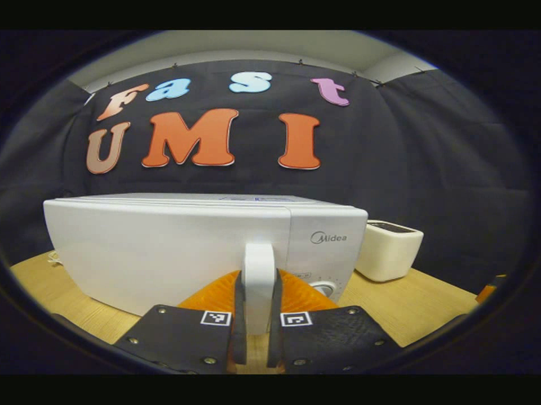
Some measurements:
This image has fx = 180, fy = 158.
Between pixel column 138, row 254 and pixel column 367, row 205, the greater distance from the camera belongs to pixel column 367, row 205.
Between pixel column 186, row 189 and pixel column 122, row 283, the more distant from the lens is pixel column 186, row 189.
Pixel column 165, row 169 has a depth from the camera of 59.9 centimetres.
